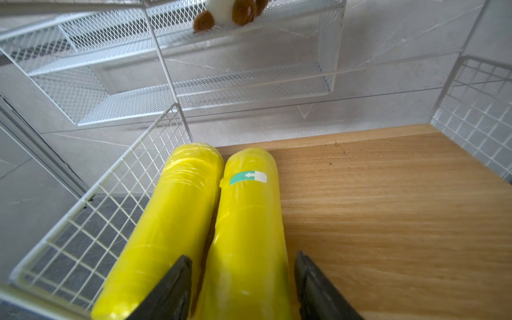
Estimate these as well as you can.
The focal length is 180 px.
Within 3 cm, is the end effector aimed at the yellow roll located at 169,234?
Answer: no
